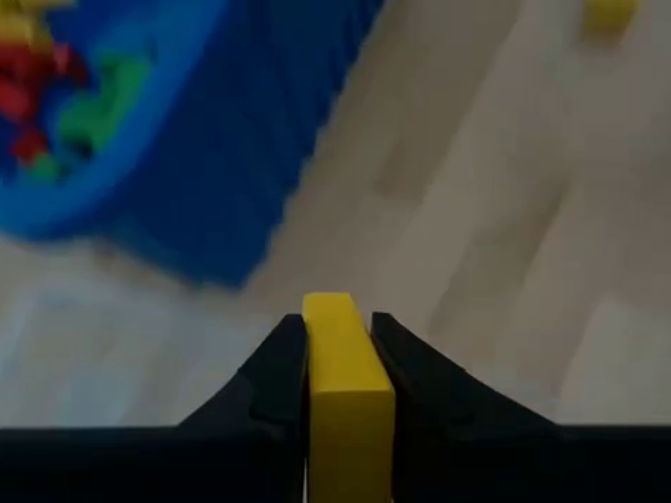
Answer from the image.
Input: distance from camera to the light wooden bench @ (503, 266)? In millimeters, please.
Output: 324 millimeters or so.
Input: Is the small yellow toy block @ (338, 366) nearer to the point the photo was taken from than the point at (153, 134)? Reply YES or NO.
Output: YES
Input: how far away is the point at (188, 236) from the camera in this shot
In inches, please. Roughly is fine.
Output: Maybe 10 inches.
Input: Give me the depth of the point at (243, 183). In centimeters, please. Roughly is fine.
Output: Estimated at 28 centimeters.
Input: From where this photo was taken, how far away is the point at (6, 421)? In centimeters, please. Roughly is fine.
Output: Estimated at 35 centimeters.
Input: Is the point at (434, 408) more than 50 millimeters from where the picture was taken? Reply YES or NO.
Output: YES
